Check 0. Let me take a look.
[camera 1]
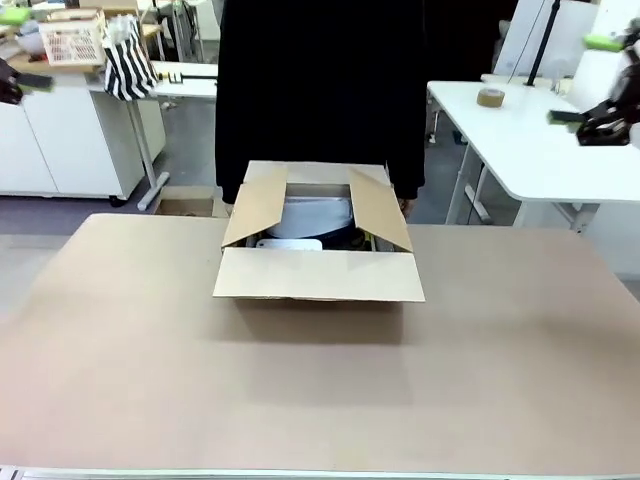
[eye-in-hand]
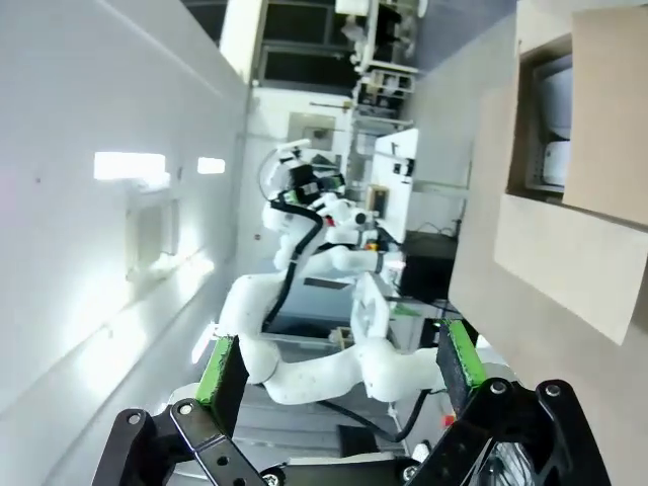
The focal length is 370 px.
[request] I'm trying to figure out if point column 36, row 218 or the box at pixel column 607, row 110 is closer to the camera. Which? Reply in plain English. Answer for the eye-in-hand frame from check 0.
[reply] In the comparison between point column 36, row 218 and the box at pixel column 607, row 110, the closer to the camera is the box at pixel column 607, row 110.
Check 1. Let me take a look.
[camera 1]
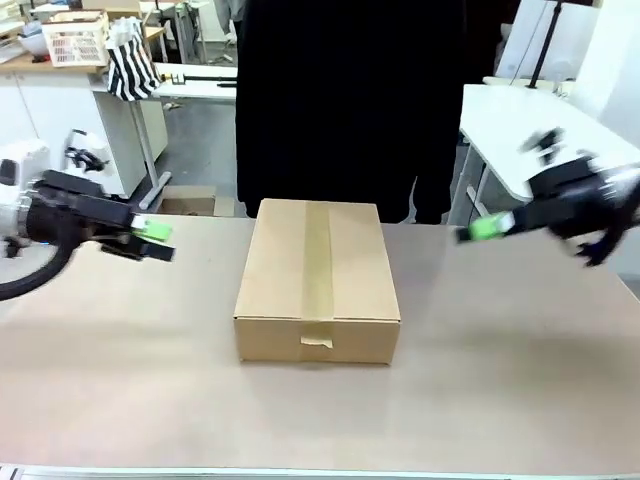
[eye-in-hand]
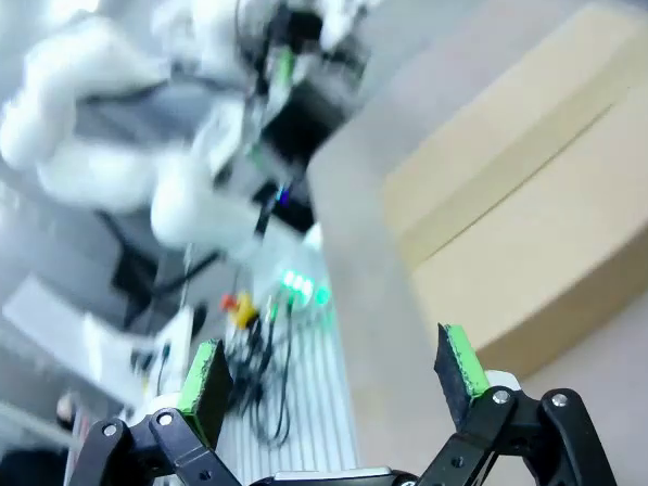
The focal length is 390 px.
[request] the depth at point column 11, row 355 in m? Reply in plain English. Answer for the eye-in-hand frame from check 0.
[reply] Point column 11, row 355 appears at a camera distance of 1.05 meters.
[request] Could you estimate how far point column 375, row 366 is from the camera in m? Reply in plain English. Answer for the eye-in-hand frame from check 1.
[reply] The distance between the lens and point column 375, row 366 is 0.46 meters.
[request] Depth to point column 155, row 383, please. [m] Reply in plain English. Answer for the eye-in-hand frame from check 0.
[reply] Point column 155, row 383 lies at roughly 2.70 meters from the camera.
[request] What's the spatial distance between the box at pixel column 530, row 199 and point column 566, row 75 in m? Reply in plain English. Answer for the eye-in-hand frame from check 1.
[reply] The vector from the box at pixel column 530, row 199 to point column 566, row 75 has a length of 0.14 meters.
